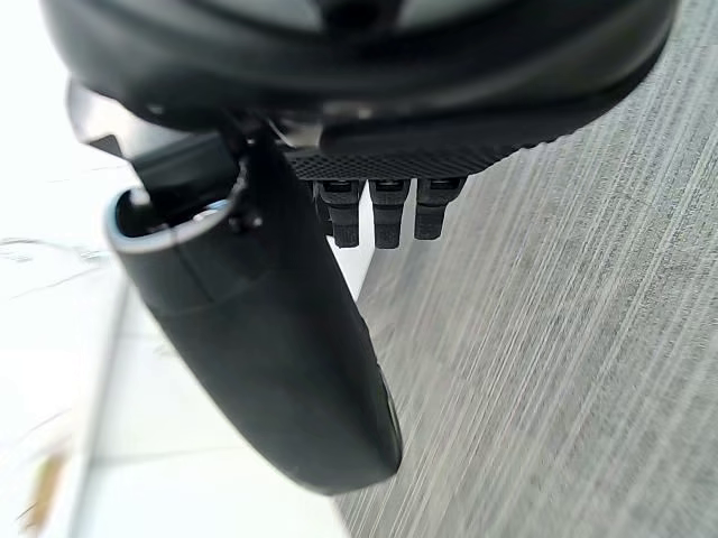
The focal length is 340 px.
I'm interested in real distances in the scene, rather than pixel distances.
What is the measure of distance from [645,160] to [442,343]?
1.728 ft

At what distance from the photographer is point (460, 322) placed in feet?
2.607

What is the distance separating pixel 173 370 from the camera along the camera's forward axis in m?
0.951

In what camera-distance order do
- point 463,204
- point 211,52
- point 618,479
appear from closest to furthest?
point 211,52, point 618,479, point 463,204

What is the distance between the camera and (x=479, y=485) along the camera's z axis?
26.69 inches

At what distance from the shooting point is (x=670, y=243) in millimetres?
513

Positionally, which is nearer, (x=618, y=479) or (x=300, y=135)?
(x=300, y=135)

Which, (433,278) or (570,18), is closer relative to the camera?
(570,18)

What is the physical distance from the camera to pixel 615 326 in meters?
0.549

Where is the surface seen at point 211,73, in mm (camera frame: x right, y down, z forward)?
(-19, -26, 43)

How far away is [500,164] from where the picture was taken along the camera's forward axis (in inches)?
31.29

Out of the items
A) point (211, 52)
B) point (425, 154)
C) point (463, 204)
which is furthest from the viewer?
point (463, 204)

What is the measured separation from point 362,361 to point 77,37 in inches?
2.52

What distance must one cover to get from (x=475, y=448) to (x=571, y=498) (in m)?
0.187

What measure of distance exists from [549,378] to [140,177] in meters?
0.702

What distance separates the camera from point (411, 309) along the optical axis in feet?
3.107

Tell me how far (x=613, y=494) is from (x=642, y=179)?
50.0cm

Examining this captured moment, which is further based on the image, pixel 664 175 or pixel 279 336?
pixel 664 175

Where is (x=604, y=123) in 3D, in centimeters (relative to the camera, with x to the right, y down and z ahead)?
(44.4, -28.1, 62.4)

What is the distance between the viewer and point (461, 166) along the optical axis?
0.249 feet

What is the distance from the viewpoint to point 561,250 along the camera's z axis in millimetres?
639

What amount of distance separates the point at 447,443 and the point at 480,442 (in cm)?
9.1

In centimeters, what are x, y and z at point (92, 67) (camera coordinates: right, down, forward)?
(-3.5, -2.7, 4.4)
